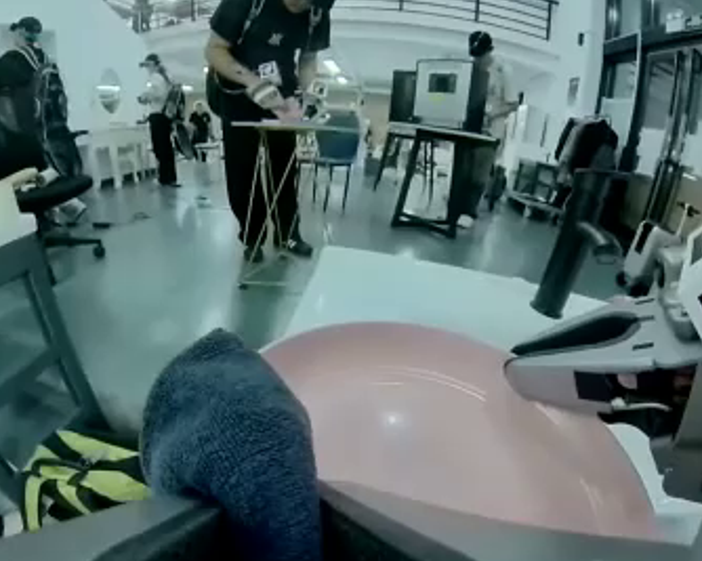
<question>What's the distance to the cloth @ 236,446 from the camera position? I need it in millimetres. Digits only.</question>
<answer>81</answer>
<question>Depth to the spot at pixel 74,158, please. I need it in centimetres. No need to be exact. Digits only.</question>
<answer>134</answer>
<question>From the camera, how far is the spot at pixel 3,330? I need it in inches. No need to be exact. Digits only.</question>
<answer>24</answer>
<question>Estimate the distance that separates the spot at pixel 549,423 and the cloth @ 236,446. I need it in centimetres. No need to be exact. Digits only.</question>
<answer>22</answer>
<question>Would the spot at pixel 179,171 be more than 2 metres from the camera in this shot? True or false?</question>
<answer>True.</answer>
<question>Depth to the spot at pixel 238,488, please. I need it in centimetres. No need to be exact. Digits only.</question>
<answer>7</answer>
